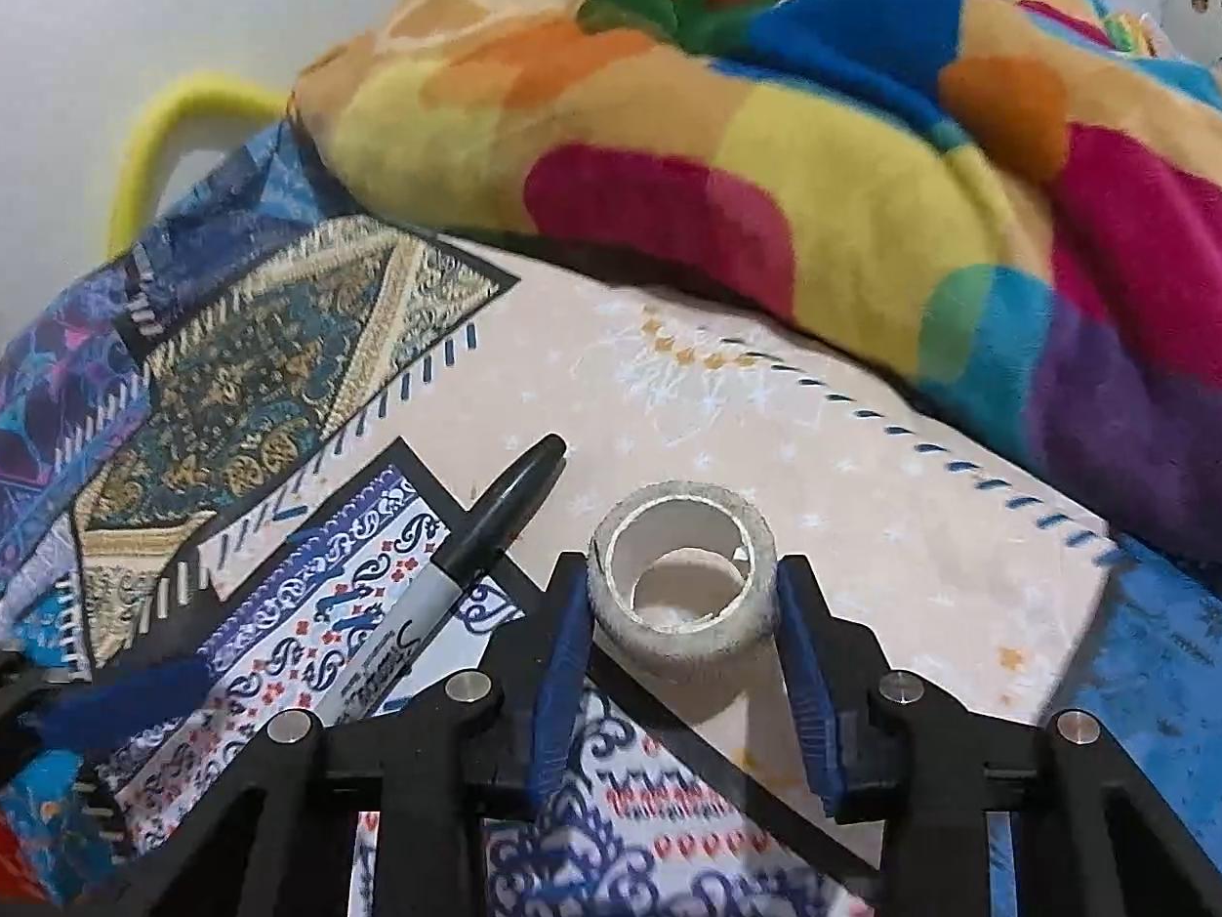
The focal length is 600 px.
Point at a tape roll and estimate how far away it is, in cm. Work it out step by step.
Location: (669, 518)
Endpoints: (588, 579), (775, 579)
Size in pixels = 775 - 588 = 187 px
True size ≈ 3.5 cm
Depth = focal length · true size / size in pixels = 600 · 3.5 / 187 = 11.2 cm
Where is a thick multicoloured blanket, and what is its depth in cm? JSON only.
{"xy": [1172, 288], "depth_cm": 14.8}
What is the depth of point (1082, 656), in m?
0.12
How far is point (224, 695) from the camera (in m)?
0.13
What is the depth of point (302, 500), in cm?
17.2
